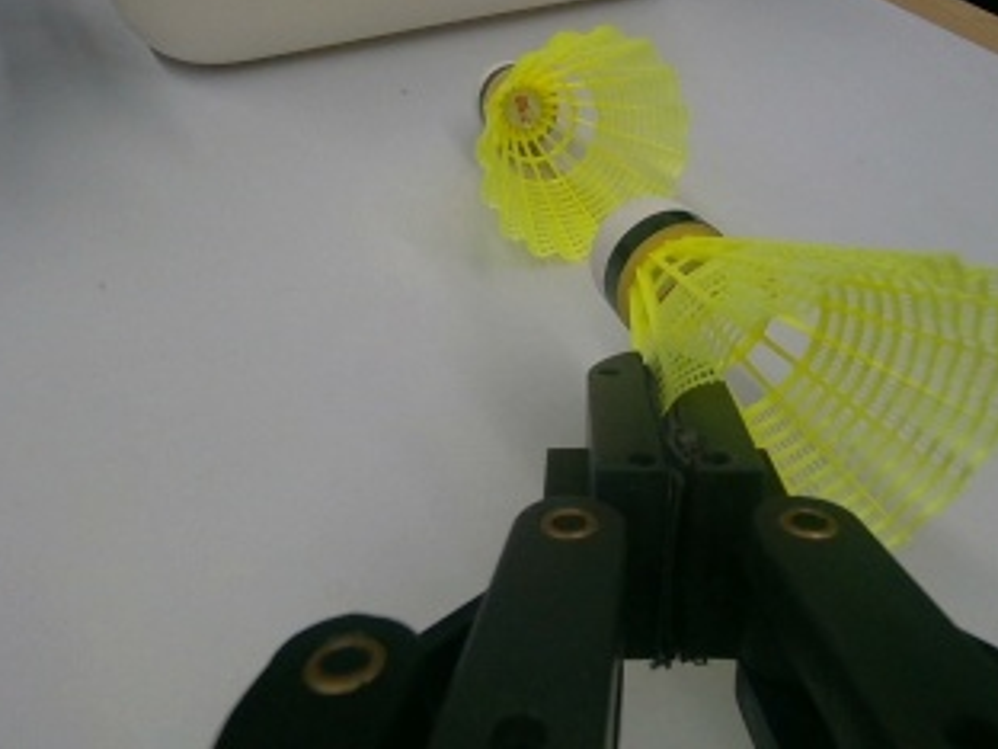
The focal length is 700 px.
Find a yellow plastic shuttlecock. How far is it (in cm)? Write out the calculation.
Location: (580, 148)
Opposite edges: (483, 196), (677, 84)
Size in pixels = √((677 - 483)² + (196 - 84)²) = 224 px
Real size ≈ 6.6 cm
Depth = focal length · real size / size in pixels = 700 · 6.6 / 224 = 20.6 cm
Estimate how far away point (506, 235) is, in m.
0.22
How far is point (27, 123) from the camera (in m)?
0.23
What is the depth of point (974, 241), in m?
0.23
